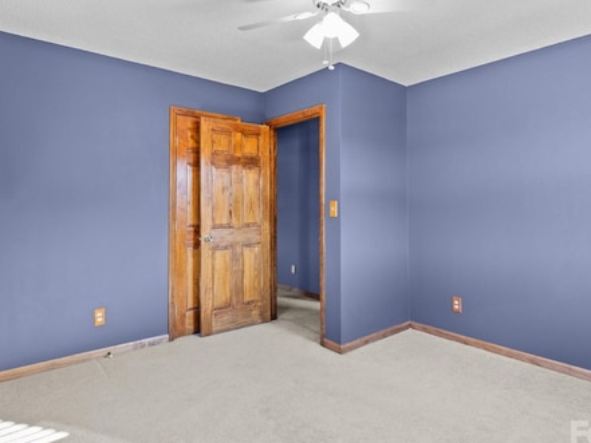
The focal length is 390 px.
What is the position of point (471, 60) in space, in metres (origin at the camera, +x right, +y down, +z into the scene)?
(1.53, -1.41, 3.43)

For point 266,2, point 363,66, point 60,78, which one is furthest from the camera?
point 363,66

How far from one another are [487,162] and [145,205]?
3.07 metres

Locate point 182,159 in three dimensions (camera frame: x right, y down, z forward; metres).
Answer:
(-1.09, -0.60, 3.68)

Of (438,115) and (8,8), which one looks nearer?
(8,8)

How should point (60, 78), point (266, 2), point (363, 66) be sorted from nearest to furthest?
1. point (266, 2)
2. point (60, 78)
3. point (363, 66)

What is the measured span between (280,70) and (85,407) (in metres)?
3.07

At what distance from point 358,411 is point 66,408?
1.80 meters

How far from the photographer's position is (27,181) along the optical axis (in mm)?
2826

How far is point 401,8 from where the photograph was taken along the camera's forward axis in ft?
6.83

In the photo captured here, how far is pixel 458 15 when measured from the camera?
2593 millimetres

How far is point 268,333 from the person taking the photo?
3839 millimetres

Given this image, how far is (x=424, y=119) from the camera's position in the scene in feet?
13.0

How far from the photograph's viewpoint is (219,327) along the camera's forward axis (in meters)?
3.84

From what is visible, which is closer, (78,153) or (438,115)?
(78,153)

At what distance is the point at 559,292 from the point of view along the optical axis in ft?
10.1

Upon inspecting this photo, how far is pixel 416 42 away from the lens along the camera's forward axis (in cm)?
300

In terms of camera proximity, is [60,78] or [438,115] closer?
[60,78]

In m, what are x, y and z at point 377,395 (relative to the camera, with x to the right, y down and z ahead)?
(0.54, 1.16, 2.64)

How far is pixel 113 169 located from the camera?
3.24 m

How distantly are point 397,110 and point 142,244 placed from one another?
2.82 m

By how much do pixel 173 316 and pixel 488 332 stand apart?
2832 millimetres

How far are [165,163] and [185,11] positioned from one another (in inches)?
57.5
